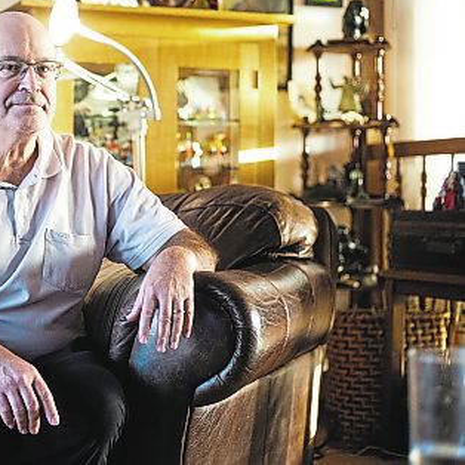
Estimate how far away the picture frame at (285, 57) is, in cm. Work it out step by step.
Opposite edges: (285, 25), (285, 89)
True size ≈ 25.5 cm
Size in the image = 89 - 25 = 64 px
Focal length ≈ 1030 px
Depth = focal length × true size / size in the image = 1030 × 25.5 / 64 = 410.4 cm
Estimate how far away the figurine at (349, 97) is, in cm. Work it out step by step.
Opposite edges: (345, 75), (345, 114)
True size ≈ 14.7 cm
Size in the image = 114 - 75 = 39 px
Depth = focal length × true size / size in the image = 1030 × 14.7 / 39 = 388.2 cm
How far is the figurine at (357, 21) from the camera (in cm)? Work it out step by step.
Opposite edges: (356, 0), (354, 39)
True size ≈ 15.6 cm
Size in the image = √((356 - 354)² + (39 - 0)²) = 39 px
Depth = focal length × true size / size in the image = 1030 × 15.6 / 39 = 412.0 cm
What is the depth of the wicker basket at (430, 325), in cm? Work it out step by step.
Opposite edges: (427, 298), (427, 347)
True size ≈ 16.0 cm
Size in the image = 347 - 298 = 49 px
Depth = focal length × true size / size in the image = 1030 × 16.0 / 49 = 336.3 cm
